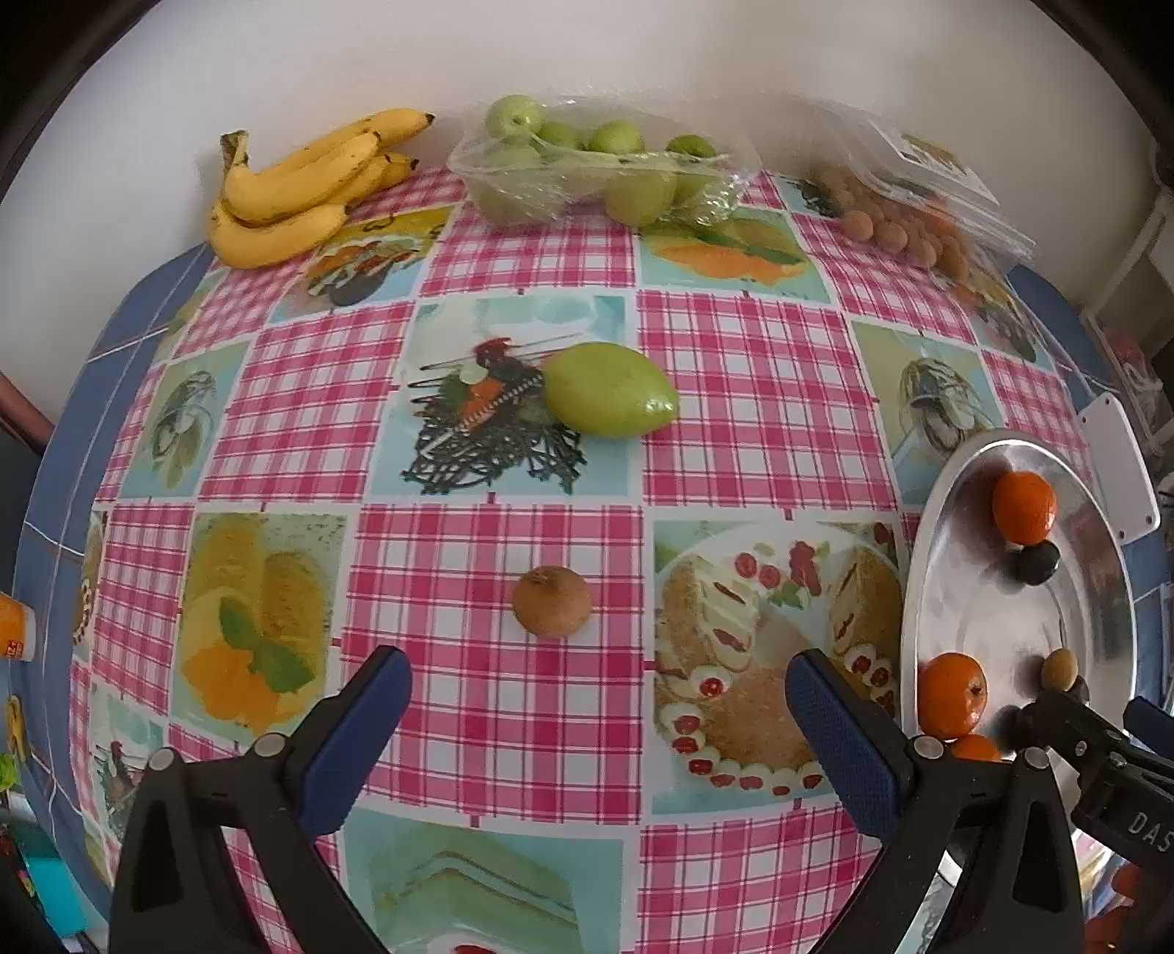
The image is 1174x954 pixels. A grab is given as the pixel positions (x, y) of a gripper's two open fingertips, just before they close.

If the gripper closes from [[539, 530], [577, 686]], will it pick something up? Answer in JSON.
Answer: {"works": true}

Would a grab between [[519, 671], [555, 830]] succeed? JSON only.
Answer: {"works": false, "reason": "misses"}

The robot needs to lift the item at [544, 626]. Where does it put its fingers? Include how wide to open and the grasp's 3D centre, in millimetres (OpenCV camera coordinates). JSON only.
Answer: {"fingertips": [[498, 641], [610, 570]], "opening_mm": 49, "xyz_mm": [-15, 33, 162]}

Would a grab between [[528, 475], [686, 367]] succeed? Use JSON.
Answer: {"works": true}

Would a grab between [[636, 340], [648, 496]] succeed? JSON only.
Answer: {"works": true}

